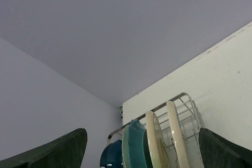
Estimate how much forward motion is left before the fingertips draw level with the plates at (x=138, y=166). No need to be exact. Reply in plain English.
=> Something like 0.07 metres.
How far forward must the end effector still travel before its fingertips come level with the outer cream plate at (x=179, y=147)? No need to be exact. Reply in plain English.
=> Around 0.07 metres forward.
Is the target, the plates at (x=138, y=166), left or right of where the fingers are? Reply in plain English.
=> Confirmed: left.
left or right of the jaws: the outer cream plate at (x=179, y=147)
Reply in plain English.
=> It's right for the outer cream plate at (x=179, y=147).
